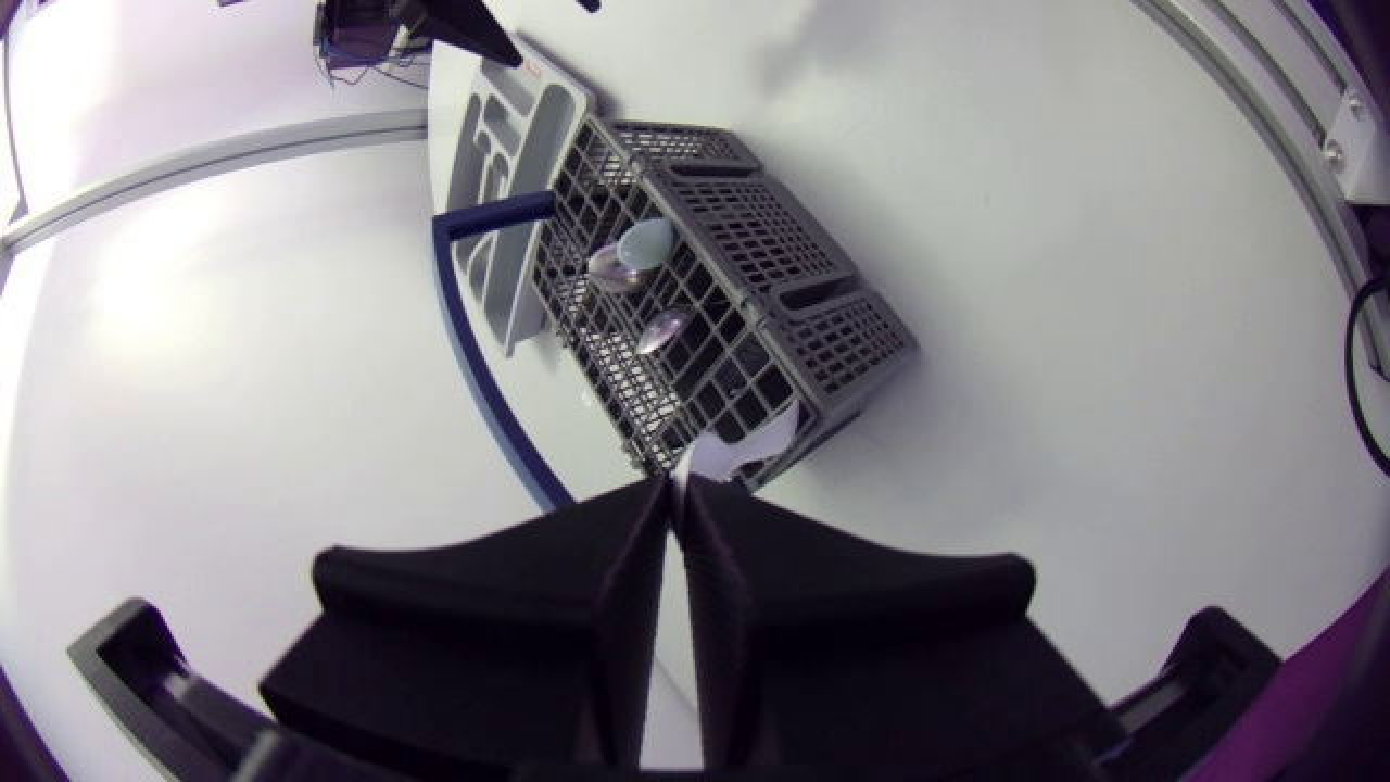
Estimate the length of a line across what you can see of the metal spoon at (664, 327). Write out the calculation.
Real span ≈ 3.2 cm
Opposite edges: (638, 354), (686, 306)
Span in pixels = √((686 - 638)² + (354 - 306)²) = 68 px
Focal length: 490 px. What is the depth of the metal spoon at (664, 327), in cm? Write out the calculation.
Distance = focal length · real span / span in pixels = 490 · 3.2 / 68 = 23.1 cm
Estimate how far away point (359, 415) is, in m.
0.71
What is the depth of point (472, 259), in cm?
64.8
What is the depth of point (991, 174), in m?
0.21
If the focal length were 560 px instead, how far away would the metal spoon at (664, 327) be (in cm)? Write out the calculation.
Distance = focal length · real span / span in pixels = 560 · 3.2 / 68 = 26.4 cm
